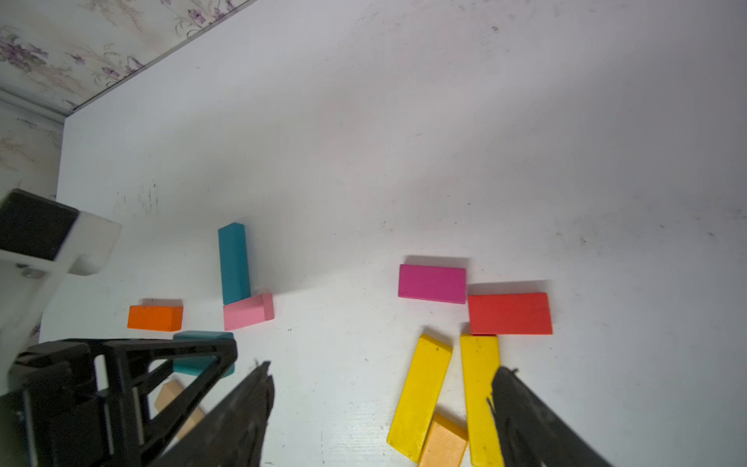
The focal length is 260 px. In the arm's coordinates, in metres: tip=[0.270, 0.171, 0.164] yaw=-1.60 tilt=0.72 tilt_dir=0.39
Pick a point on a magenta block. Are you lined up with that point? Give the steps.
Magenta block: pixel (426, 283)
Going straight down, the gripper lands at: (436, 325)
Error right in the picture ≈ -0.006 m
Error up in the picture ≈ 0.035 m
Picture right, in the arm's axes = (cos(yaw), sin(yaw)) = (cos(-1.60), sin(-1.60)) = (-0.029, -1.000)
Picture up, in the arm's axes = (-sin(yaw), cos(yaw)) = (1.000, -0.029)
Move = error right * picture right + error up * picture up = -0.006 * (-0.029, -1.000) + 0.035 * (1.000, -0.029) = (0.035, 0.005) m
New position = tip + move = (0.270, 0.171) + (0.035, 0.005) = (0.305, 0.176) m
Length of the move = sqrt(0.035^2 + 0.005^2) = 0.035 m
Lined up (within 0.02 m)? 0.035 >= 0.02, so no
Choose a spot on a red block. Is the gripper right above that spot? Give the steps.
Red block: pixel (499, 313)
Going straight down, the gripper lands at: (436, 325)
Error right in the picture ≈ 0.052 m
Error up in the picture ≈ 0.013 m
Picture right, in the arm's axes = (cos(yaw), sin(yaw)) = (cos(-1.60), sin(-1.60)) = (-0.029, -1.000)
Picture up, in the arm's axes = (-sin(yaw), cos(yaw)) = (1.000, -0.029)
Move = error right * picture right + error up * picture up = 0.052 * (-0.029, -1.000) + 0.013 * (1.000, -0.029) = (0.011, -0.052) m
New position = tip + move = (0.270, 0.171) + (0.011, -0.052) = (0.281, 0.119) m
Length of the move = sqrt(0.011^2 + (-0.052)^2) = 0.053 m
Lined up (within 0.02 m)? 0.053 >= 0.02, so no
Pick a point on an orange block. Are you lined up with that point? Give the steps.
Orange block: pixel (444, 448)
Going straight down, the gripper lands at: (436, 325)
Error right in the picture ≈ 0.005 m
Error up in the picture ≈ -0.089 m
Picture right, in the arm's axes = (cos(yaw), sin(yaw)) = (cos(-1.60), sin(-1.60)) = (-0.029, -1.000)
Picture up, in the arm's axes = (-sin(yaw), cos(yaw)) = (1.000, -0.029)
Move = error right * picture right + error up * picture up = 0.005 * (-0.029, -1.000) + (-0.089) * (1.000, -0.029) = (-0.089, -0.002) m
New position = tip + move = (0.270, 0.171) + (-0.089, -0.002) = (0.181, 0.169) m
Length of the move = sqrt((-0.089)^2 + (-0.002)^2) = 0.089 m
Lined up (within 0.02 m)? 0.089 >= 0.02, so no
